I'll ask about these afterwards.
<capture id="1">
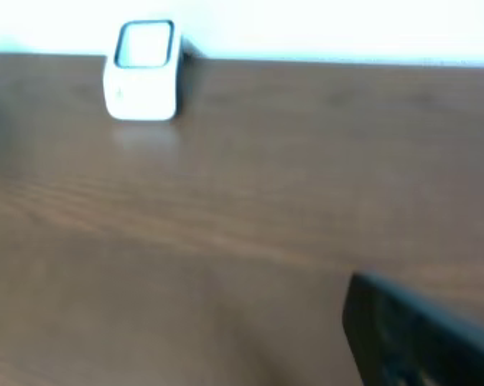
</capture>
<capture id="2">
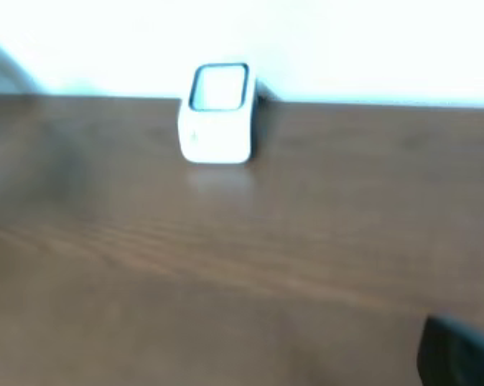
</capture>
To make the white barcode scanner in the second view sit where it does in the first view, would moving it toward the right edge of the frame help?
No

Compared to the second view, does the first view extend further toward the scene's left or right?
Right

